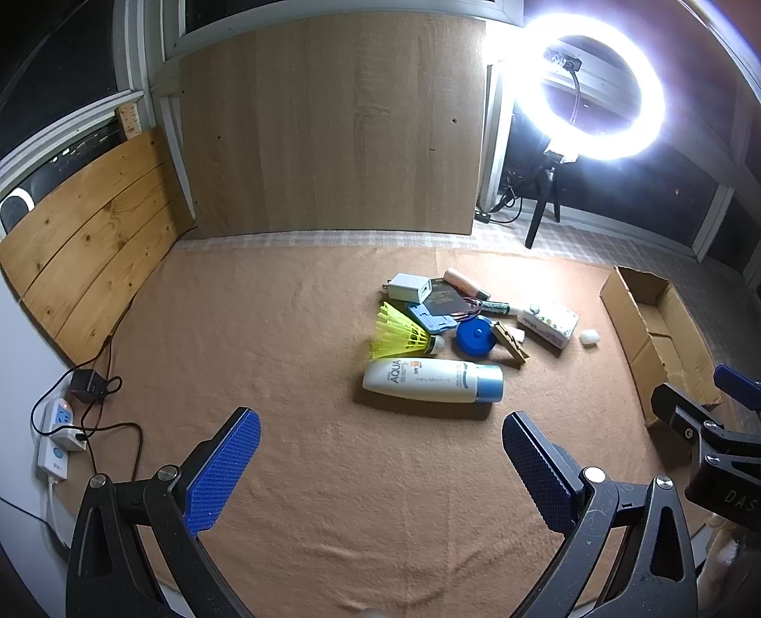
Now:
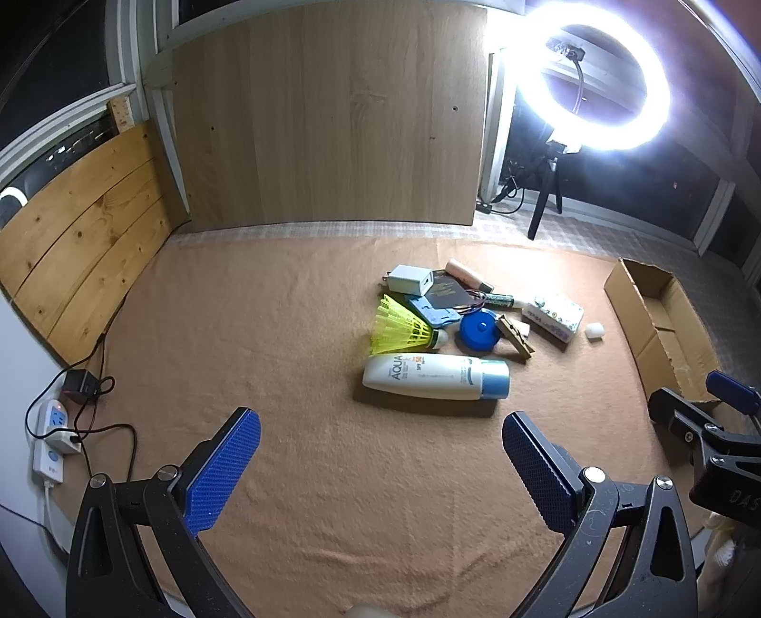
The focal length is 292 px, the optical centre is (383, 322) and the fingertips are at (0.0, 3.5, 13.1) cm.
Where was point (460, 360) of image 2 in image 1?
[456, 365]
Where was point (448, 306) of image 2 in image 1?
[445, 313]
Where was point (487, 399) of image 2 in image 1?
[482, 402]
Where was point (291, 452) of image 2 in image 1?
[294, 452]
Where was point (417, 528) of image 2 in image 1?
[414, 525]
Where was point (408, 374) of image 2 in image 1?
[406, 378]
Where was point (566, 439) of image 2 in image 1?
[563, 441]
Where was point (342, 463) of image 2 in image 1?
[343, 463]
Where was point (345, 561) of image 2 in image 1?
[344, 556]
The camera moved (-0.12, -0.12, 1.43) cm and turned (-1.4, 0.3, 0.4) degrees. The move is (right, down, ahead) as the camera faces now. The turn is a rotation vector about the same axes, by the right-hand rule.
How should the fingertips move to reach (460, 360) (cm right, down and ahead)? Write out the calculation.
Same point in image 1: (456, 365)
Lens distortion: small
Corrected for the turn = (456, 365) rotated by (1.4, -0.3, -0.4) degrees = (454, 357)
Disparity in x = 454 - 460 = -6 px, too small to triangulate
Depth by eye ≈ 28.5 cm
Right of the camera ≈ 7.7 cm
Down from the camera ≈ 3.8 cm
Offset = (right, down, depth) - fingertips = (7.7, 3.8, 28.5) - (0.0, 3.5, 13.1) = (7.7, 0.3, 15.4) cm
Is that point where the fingertips would close? no
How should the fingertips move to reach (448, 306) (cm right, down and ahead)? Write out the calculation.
Same point in image 1: (445, 313)
Lens distortion: small
Corrected for the turn = (445, 313) rotated by (1.4, -0.3, -0.4) degrees = (443, 305)
Disparity in x = 443 - 448 = -5 px, too small to triangulate
Depth by eye ≈ 34.1 cm
Right of the camera ≈ 7.7 cm
Down from the camera ≈ -2.0 cm
Offset = (right, down, depth) - fingertips = (7.7, -2.0, 34.1) - (0.0, 3.5, 13.1) = (7.7, -5.5, 21.0) cm
Is that point where the fingertips would close? no
